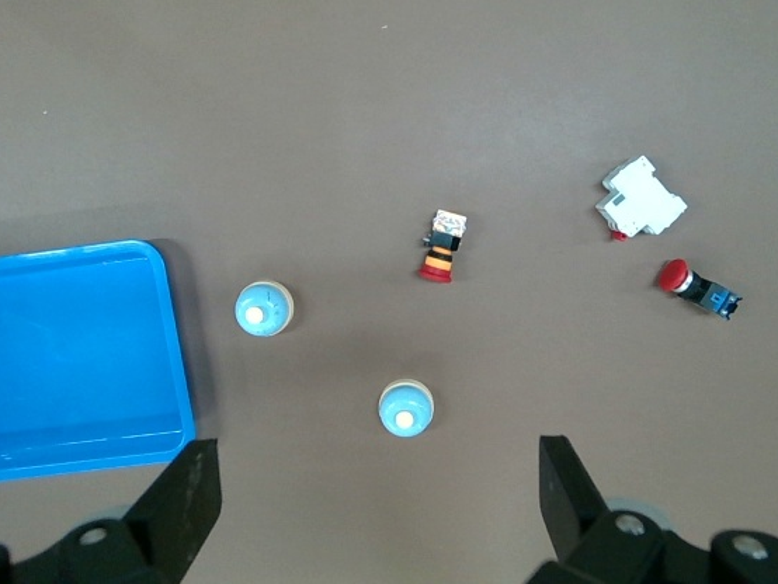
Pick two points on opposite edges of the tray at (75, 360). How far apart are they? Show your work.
Actual size ≈ 25.9 cm
Opposite edges: (55, 251), (80, 471)
Size in the image = sqrt((80 - 55)^2 + (471 - 251)^2) = 221 px
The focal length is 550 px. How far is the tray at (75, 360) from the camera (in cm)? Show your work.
Depth = focal length * actual size / size in the image = 550 * 25.9 / 221 = 64.5 cm
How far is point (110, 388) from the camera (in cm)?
65.0
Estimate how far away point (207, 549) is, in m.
0.674
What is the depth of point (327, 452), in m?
0.652
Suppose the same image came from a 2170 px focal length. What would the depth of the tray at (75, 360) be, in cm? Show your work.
Depth = focal length * actual size / size in the image = 2170 * 25.9 / 221 = 254.3 cm
